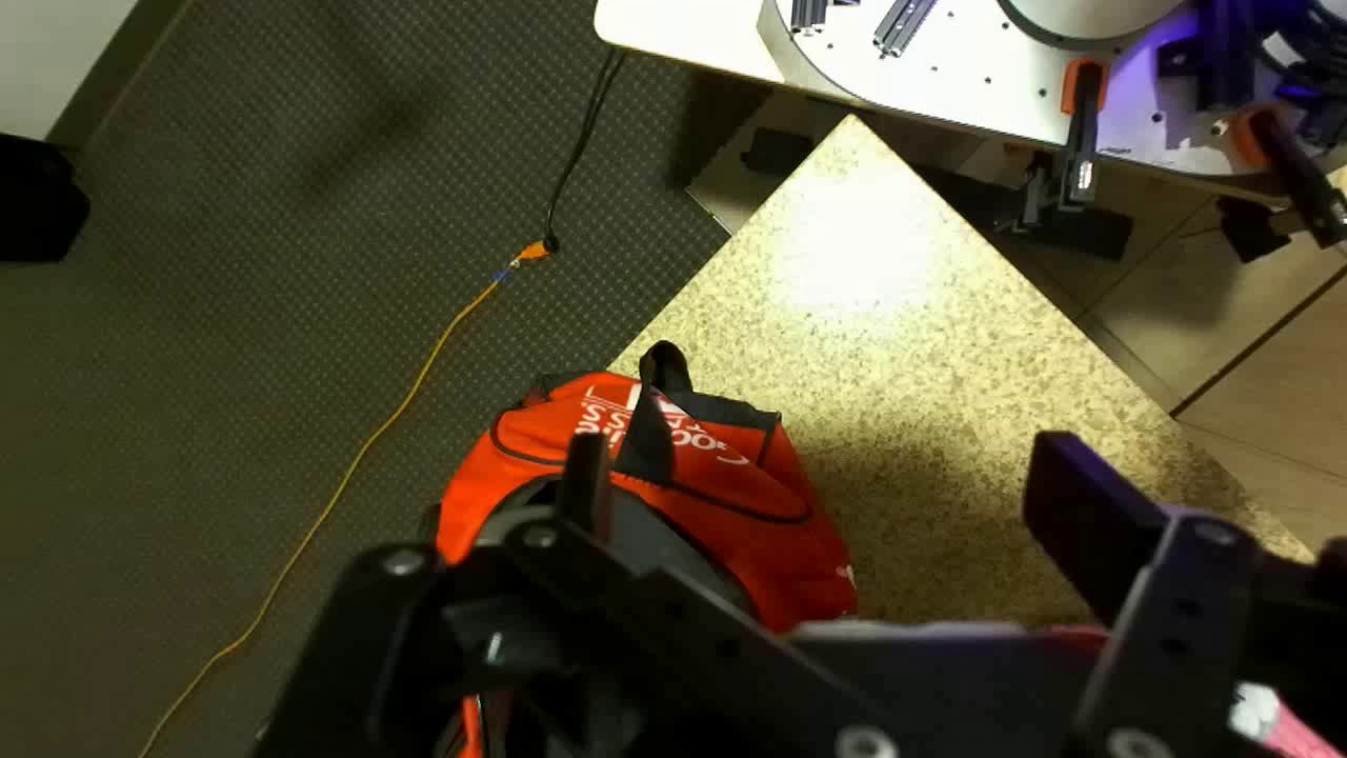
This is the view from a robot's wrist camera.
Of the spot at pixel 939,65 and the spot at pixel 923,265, the spot at pixel 923,265 is lower.
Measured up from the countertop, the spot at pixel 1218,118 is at 4.2cm.
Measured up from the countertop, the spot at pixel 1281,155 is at 6.5cm.
